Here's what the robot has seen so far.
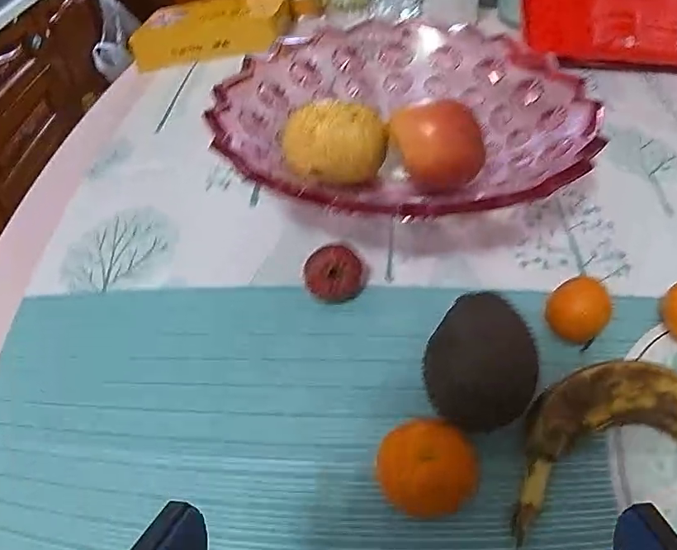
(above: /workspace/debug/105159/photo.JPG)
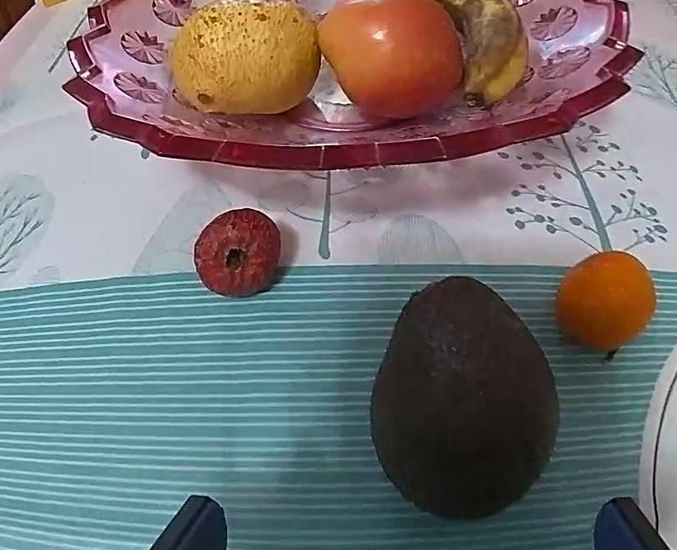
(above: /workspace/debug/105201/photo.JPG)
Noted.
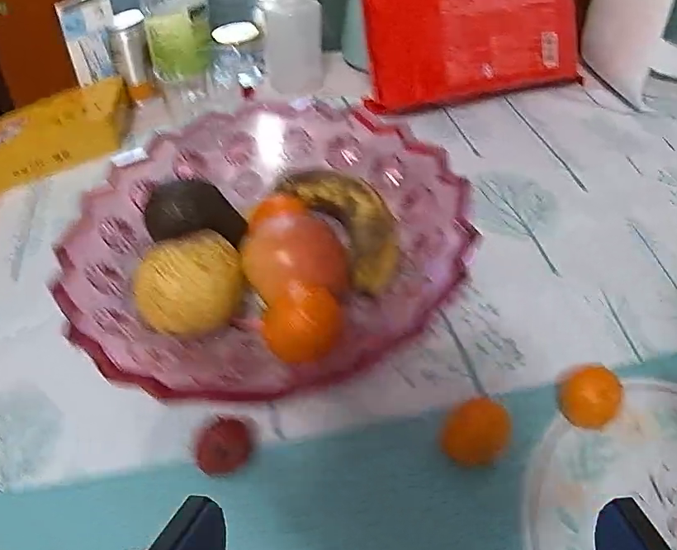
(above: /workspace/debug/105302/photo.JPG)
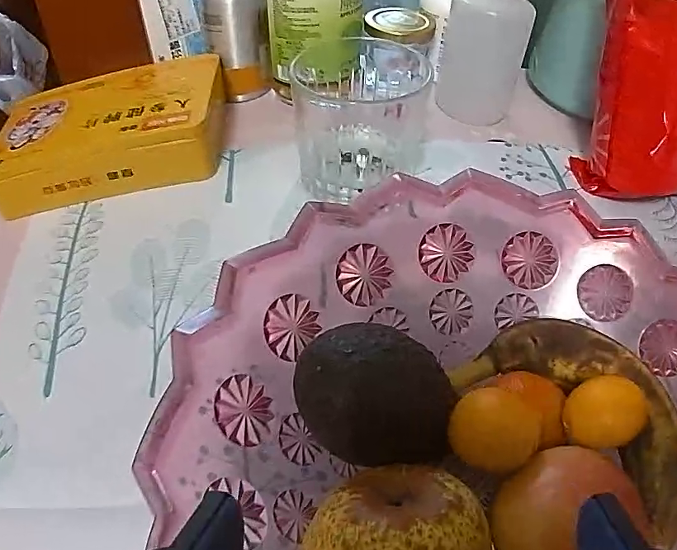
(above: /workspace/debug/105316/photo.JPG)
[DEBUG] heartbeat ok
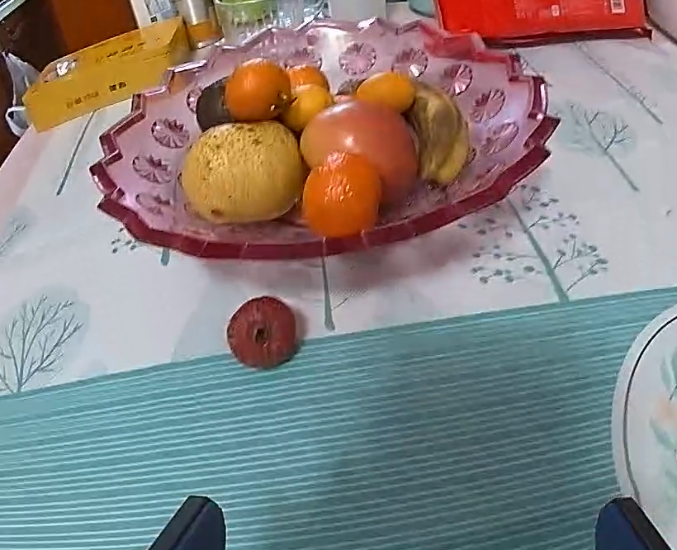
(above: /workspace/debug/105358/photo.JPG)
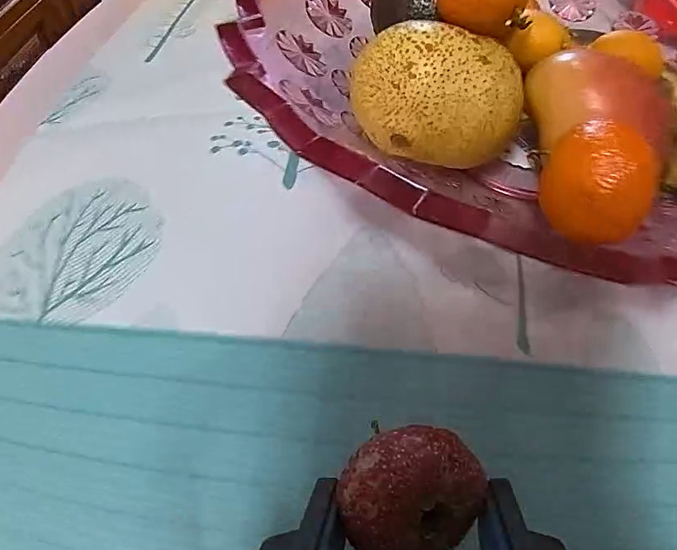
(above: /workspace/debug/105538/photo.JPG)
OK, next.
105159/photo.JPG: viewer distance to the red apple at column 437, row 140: 315 millimeters
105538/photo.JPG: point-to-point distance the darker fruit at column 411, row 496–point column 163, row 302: 136 millimeters
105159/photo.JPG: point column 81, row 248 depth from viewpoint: 366 millimeters
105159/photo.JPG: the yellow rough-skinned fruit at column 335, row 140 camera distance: 317 millimeters
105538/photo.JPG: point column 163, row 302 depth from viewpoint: 194 millimeters
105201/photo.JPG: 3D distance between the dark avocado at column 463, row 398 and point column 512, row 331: 29 millimeters
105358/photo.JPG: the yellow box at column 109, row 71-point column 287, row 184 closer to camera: point column 287, row 184
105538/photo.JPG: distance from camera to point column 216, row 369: 177 millimeters
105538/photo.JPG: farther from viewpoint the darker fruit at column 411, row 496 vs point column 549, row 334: point column 549, row 334
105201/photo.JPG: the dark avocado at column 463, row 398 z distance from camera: 125 millimeters
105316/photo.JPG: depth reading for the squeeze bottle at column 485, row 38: 331 millimeters
